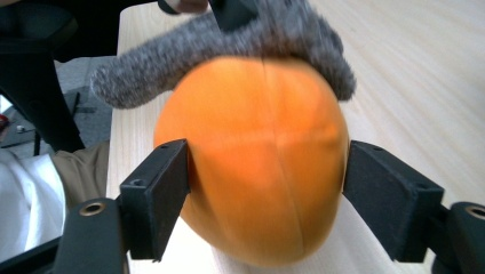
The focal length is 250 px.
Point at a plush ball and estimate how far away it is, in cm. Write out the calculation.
Location: (252, 109)
Edge pixels: (188, 160), (345, 163)
Apparent span = √((345 - 188)² + (163 - 160)²) = 157 px
Actual span ≈ 6.1 cm
Distance = focal length · actual span / apparent span = 250 · 6.1 / 157 = 9.7 cm
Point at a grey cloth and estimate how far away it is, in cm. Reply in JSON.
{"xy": [289, 31], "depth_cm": 10.5}
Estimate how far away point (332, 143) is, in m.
0.091
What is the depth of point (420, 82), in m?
0.284
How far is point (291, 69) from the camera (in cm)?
11.0
